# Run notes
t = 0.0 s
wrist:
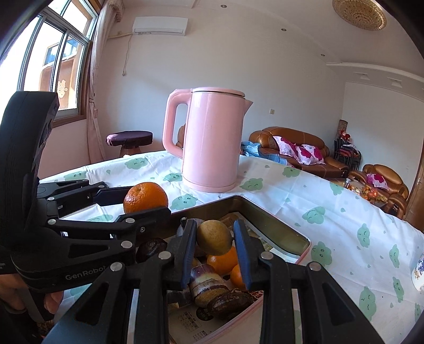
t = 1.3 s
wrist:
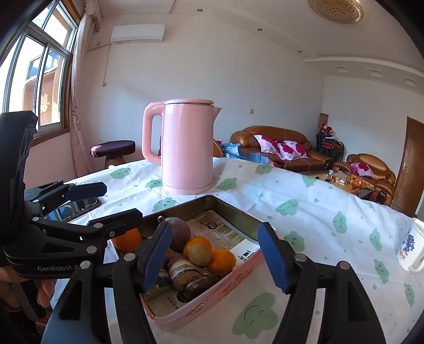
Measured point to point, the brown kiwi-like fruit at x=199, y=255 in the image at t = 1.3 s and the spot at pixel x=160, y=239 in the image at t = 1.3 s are 0.094m apart.
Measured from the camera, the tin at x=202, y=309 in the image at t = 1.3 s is 0.131m away.
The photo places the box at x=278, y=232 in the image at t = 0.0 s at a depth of 0.219m.
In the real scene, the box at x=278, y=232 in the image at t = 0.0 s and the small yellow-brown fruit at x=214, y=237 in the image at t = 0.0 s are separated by 0.152m, point to point.
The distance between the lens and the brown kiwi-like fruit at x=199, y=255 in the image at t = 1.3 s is 0.175m.
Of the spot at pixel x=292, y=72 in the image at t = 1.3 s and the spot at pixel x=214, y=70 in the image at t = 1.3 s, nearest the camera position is the spot at pixel x=214, y=70 in the image at t = 1.3 s.
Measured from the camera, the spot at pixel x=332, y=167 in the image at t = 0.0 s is 2.476m away.
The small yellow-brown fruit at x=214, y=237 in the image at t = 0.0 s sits 0.107m from the camera.
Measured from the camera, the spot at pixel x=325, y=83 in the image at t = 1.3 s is 3.135m away.
